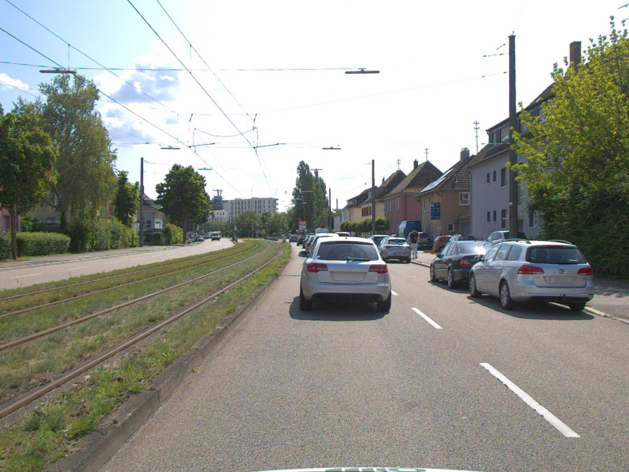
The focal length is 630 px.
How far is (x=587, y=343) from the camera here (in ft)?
30.0

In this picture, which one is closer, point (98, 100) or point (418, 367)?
point (418, 367)

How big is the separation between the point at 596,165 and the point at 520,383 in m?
21.1

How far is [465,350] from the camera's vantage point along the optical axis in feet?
27.9

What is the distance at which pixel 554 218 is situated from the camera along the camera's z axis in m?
26.1

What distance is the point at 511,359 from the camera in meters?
7.93

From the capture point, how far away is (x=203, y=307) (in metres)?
11.7

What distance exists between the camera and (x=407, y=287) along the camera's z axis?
18796 millimetres

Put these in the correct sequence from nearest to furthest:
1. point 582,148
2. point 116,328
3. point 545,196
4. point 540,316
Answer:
1. point 116,328
2. point 540,316
3. point 582,148
4. point 545,196

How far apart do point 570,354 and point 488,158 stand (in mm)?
40057

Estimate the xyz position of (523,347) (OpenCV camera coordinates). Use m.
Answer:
(2.93, 1.49, 8.77)

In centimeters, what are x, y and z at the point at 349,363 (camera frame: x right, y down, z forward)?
(42, 145, 757)

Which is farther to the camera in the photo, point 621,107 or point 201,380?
point 621,107

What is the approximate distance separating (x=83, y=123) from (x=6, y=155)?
16835 millimetres

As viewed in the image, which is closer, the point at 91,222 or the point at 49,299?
the point at 49,299

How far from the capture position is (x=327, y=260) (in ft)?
38.6

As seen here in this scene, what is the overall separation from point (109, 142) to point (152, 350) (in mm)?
59604

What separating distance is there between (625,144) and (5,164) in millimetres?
33145

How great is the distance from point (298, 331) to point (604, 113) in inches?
716

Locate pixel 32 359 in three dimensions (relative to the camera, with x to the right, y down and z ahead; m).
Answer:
(-3.10, 1.30, 7.15)

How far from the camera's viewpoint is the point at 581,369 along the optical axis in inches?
287

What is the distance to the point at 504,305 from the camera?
1386cm

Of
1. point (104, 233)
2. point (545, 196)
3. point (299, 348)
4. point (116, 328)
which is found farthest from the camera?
point (104, 233)
